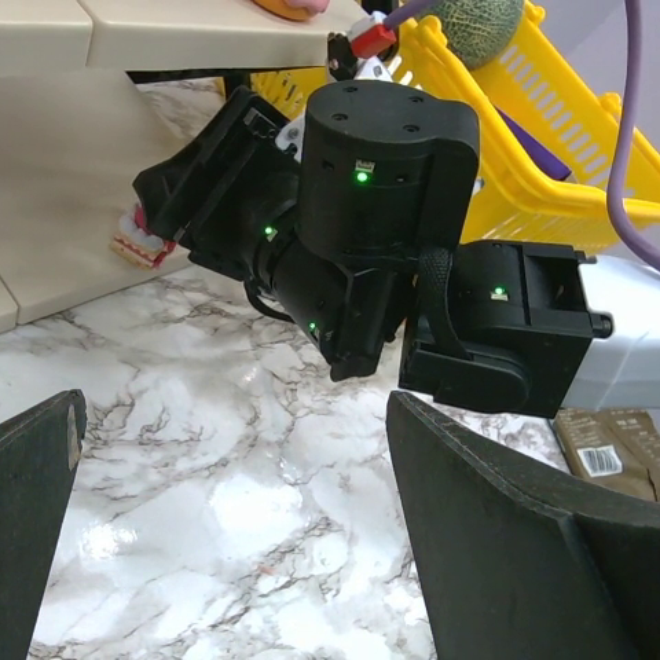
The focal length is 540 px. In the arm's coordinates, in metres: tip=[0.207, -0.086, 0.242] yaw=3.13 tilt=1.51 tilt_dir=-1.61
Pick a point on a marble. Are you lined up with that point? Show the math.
Marble: pixel (235, 530)
Going straight down, the gripper lands at: (65, 574)
Error right in the picture ≈ 0.111 m
Error up in the picture ≈ 0.041 m
Picture right, in the arm's axes = (cos(yaw), sin(yaw)) = (cos(3.13), sin(3.13)) = (-1.000, 0.012)
Picture up, in the arm's axes = (-sin(yaw), cos(yaw)) = (-0.012, -1.000)
Move = error right × picture right + error up × picture up = 0.111 × (-1.000, 0.012) + 0.041 × (-0.012, -1.000) = (-0.111, -0.040) m
New position = tip + move = (0.207, -0.086) + (-0.111, -0.040) = (0.096, -0.126) m
Length of the move = √((-0.111)² + (-0.040)²) = 0.118 m
Lined up (within 0.02 m)? 0.118 ≥ 0.02, so no
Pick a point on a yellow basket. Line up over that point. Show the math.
Yellow basket: pixel (520, 205)
Going straight down, the gripper lands at: (65, 574)
Error right in the picture ≈ 0.206 m
Error up in the picture ≈ 0.202 m
Picture right, in the arm's axes = (cos(yaw), sin(yaw)) = (cos(3.13), sin(3.13)) = (-1.000, 0.012)
Picture up, in the arm's axes = (-sin(yaw), cos(yaw)) = (-0.012, -1.000)
Move = error right × picture right + error up × picture up = 0.206 × (-1.000, 0.012) + 0.202 × (-0.012, -1.000) = (-0.208, -0.200) m
New position = tip + move = (0.207, -0.086) + (-0.208, -0.200) = (-0.001, -0.286) m
Length of the move = √((-0.208)² + (-0.200)²) = 0.289 m
Lined up before moving (within 0.02 m)? 0.289 ≥ 0.02, so no
